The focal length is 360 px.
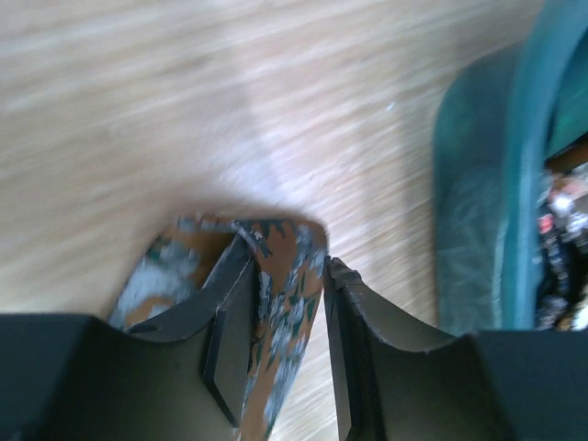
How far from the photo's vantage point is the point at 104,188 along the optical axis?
0.531 ft

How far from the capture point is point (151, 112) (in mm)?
163

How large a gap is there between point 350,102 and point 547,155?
0.117m

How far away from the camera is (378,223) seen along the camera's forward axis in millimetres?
230

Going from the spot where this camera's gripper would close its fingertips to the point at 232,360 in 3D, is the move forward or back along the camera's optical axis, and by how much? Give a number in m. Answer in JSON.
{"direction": "back", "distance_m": 0.063}

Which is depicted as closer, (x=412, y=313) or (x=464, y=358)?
(x=464, y=358)

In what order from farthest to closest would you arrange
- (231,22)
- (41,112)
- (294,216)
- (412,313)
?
(412,313), (294,216), (231,22), (41,112)

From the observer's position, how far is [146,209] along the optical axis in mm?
171

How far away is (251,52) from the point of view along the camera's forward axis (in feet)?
0.573

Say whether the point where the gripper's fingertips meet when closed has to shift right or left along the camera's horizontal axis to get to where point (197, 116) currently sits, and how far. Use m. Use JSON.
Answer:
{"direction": "left", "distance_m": 0.044}

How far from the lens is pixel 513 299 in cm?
17.1

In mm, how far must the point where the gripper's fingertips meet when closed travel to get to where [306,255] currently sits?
42

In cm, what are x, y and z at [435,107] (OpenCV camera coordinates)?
(8.9, -7.1, 22.7)

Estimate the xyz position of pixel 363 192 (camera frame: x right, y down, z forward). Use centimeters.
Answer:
(4.1, -1.7, 21.9)

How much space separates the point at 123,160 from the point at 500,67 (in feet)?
0.663

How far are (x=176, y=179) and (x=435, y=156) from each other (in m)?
0.163

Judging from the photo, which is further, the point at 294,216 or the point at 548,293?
the point at 548,293

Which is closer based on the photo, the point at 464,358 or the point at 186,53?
the point at 464,358

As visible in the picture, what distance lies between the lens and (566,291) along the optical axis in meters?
0.227

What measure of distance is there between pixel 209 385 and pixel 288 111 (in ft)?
0.503

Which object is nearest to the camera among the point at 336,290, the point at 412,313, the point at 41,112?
the point at 336,290

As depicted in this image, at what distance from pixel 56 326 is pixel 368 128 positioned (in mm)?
199

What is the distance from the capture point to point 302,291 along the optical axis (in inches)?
7.37

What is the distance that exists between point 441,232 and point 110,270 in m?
0.198

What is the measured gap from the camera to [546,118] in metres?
0.146

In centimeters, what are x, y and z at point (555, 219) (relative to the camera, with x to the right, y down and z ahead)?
(15.8, -0.1, 21.6)

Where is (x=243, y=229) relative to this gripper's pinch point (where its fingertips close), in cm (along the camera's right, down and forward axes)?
(-2.2, -1.4, 2.1)
